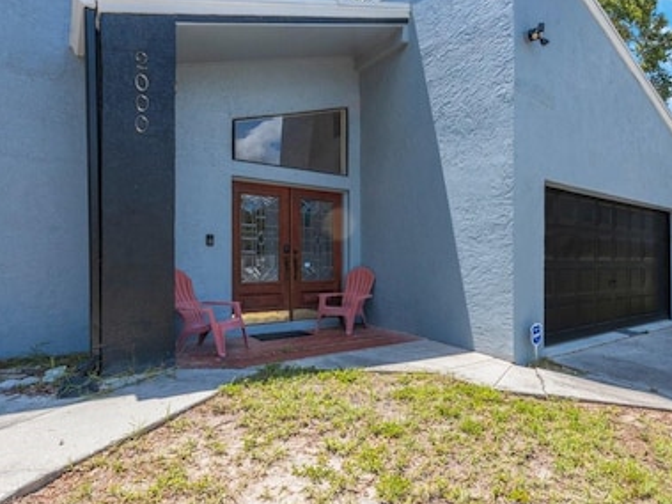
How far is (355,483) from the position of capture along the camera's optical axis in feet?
8.81

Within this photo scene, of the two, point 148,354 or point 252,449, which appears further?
point 148,354

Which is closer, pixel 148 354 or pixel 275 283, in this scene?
pixel 148 354

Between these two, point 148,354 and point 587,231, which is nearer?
point 148,354

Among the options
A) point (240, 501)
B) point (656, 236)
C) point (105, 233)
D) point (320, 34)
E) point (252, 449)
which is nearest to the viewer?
point (240, 501)

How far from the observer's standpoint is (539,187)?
545 cm

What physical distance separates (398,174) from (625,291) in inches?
188

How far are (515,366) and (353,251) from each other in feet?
11.2

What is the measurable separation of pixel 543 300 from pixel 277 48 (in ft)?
16.4

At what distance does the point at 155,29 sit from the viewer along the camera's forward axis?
4.81 metres

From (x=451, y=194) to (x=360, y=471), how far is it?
3915 mm

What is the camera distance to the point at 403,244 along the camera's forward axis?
664 cm

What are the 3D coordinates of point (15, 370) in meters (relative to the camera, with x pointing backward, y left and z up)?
(-5.18, 3.29, -1.24)

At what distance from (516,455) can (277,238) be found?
4.99 meters

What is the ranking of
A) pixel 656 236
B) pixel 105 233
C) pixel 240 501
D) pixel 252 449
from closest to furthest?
pixel 240 501 < pixel 252 449 < pixel 105 233 < pixel 656 236

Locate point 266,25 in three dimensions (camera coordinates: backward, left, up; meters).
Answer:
(-5.54, 0.76, 2.64)

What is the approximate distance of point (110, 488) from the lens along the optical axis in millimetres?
2704

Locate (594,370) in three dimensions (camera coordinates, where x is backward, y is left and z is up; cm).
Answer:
(-505, -309, -141)

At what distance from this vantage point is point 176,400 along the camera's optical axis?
3886 millimetres

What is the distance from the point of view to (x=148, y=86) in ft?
15.5

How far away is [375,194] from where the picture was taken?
729 centimetres

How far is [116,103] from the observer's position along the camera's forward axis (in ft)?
15.1

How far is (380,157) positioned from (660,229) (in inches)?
250
